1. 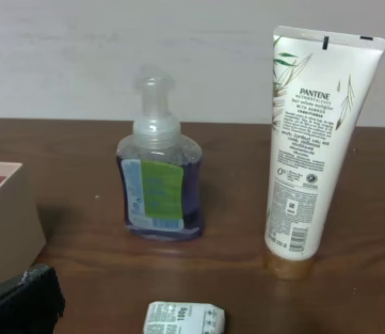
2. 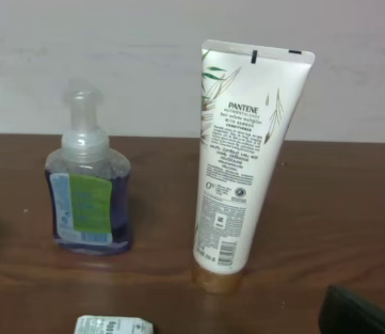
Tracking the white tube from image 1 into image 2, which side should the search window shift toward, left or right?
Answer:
left
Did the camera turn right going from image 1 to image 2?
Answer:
yes
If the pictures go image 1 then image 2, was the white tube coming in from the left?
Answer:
no
